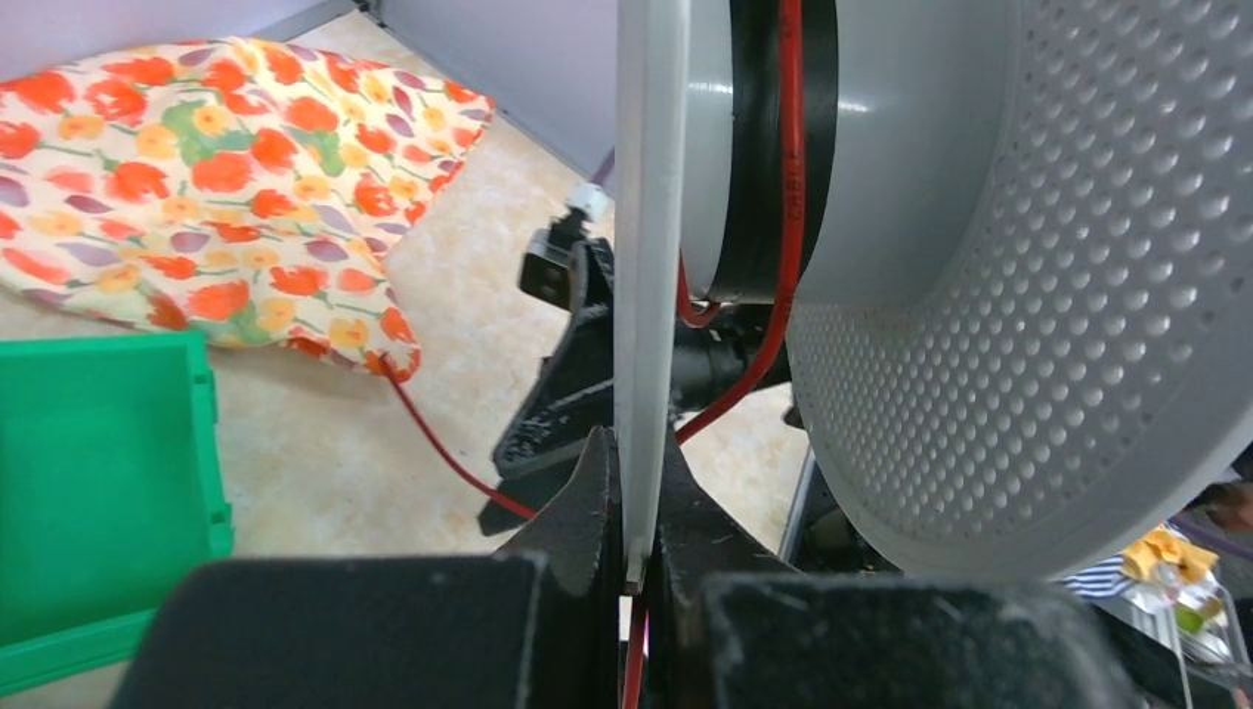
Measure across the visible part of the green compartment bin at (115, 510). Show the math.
Physical span ~ 18.3 cm
Opposite edges: (116, 337), (116, 660)
Span in pixels = 660 - 337 = 323 px
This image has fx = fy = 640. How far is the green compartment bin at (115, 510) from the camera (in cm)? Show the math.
Distance = focal length * physical span / span in pixels = 640 * 18.3 / 323 = 36.3 cm
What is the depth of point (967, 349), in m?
0.124
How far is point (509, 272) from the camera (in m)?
0.642
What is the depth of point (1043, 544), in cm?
10.2
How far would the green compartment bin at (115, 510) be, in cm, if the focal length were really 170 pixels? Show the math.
Distance = focal length * physical span / span in pixels = 170 * 18.3 / 323 = 9.6 cm
